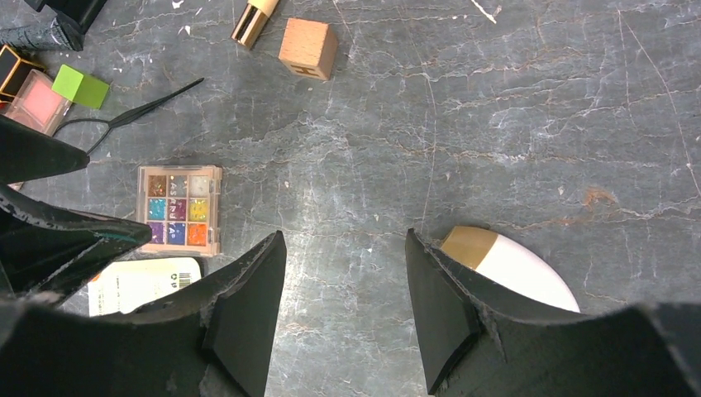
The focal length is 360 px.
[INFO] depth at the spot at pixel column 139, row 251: 29.8 cm
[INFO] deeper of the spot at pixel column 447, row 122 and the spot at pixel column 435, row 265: the spot at pixel column 447, row 122
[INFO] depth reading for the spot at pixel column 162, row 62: 30.0 cm
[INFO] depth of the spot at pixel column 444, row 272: 9.8 cm
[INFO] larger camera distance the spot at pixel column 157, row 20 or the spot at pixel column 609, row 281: the spot at pixel column 157, row 20
